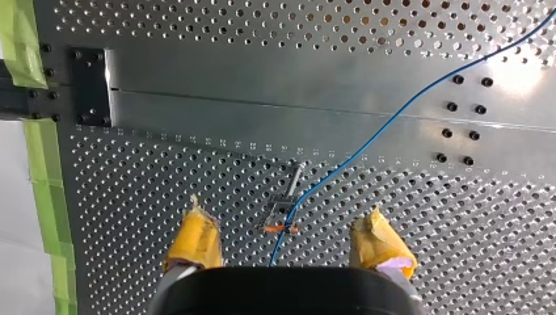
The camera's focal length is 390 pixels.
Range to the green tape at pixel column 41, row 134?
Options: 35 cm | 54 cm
54 cm
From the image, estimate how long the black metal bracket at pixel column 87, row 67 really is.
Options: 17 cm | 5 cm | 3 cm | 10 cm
10 cm
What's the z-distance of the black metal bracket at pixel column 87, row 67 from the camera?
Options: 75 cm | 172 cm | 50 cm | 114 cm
50 cm
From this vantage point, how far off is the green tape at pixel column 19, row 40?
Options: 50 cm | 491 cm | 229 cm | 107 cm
50 cm
